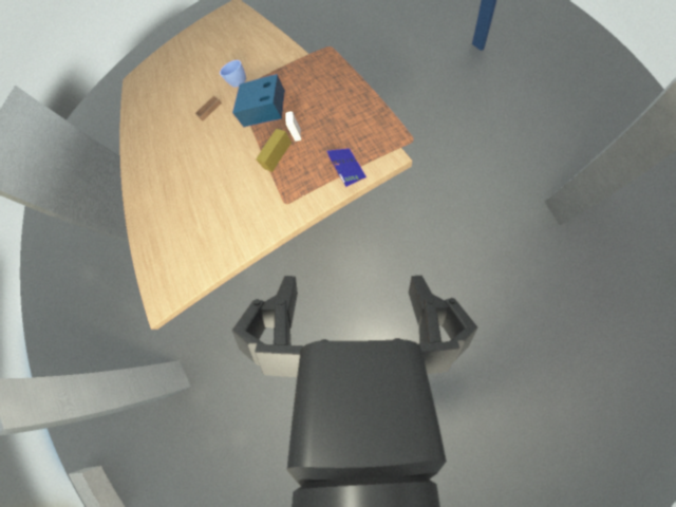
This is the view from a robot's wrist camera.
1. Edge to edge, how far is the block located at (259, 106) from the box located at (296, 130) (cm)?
About 5.4 cm
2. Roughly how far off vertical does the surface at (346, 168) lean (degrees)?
About 60°
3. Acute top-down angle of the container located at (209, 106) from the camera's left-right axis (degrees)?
About 45°
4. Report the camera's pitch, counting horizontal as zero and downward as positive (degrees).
About 75°
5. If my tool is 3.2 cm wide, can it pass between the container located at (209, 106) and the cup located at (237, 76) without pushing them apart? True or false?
True
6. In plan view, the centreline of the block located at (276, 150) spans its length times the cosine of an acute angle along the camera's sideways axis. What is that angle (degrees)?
About 62°
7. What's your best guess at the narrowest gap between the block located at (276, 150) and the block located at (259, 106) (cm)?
About 6.4 cm
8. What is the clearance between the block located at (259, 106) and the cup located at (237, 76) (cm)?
About 7.6 cm
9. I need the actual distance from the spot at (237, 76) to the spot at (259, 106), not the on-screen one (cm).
About 19.9 cm
